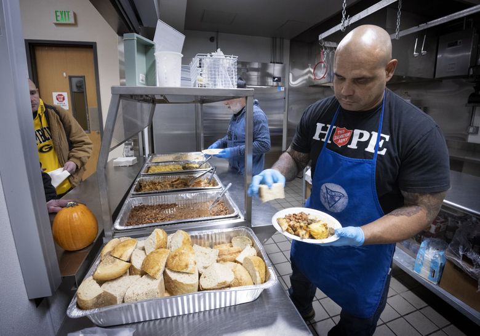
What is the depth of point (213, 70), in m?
1.449
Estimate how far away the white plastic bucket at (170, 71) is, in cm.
135.8
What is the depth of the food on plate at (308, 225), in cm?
120.0
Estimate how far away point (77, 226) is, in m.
1.210
